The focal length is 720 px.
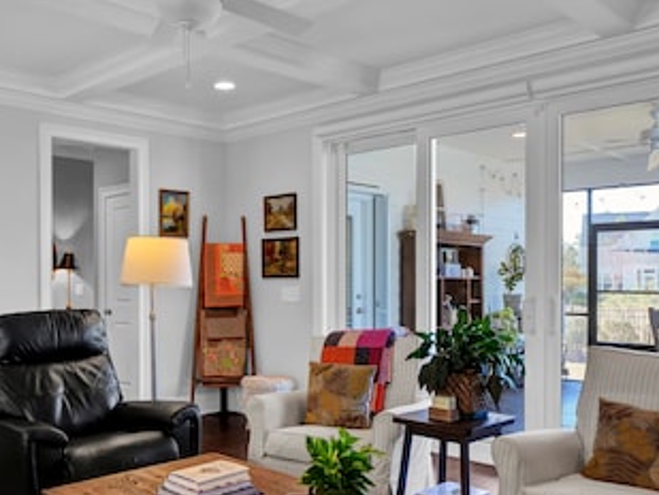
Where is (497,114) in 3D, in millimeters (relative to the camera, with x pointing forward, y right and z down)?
(4680, 1038, -826)

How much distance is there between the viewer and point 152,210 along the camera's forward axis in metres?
5.80

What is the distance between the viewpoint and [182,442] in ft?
11.3

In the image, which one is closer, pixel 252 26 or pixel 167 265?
pixel 252 26

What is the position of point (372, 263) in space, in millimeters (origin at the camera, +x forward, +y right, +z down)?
(5546, 310, 128)

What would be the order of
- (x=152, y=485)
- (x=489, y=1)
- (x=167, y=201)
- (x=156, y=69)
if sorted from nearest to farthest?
(x=152, y=485) < (x=489, y=1) < (x=156, y=69) < (x=167, y=201)

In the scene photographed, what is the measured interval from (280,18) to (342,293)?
9.47 ft

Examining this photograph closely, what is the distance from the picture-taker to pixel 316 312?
5.61 m

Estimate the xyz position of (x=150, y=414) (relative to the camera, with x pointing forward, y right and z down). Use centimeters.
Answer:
(350, -90, 84)

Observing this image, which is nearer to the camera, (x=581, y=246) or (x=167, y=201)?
(x=581, y=246)

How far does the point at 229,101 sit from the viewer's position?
568 cm

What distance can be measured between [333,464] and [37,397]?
188 cm

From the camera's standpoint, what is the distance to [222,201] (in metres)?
6.36

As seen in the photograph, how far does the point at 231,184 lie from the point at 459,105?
2332 millimetres

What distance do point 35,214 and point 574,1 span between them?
3666mm

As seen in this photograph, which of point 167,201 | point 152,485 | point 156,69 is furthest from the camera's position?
point 167,201

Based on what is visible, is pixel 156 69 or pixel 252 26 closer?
pixel 252 26

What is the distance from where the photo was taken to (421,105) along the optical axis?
16.3 ft

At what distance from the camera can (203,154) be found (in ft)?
20.4

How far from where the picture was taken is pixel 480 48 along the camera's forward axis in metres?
4.45

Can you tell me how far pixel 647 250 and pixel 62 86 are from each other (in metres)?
3.87

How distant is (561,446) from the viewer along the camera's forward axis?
2876 mm

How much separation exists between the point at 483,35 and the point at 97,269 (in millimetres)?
4289
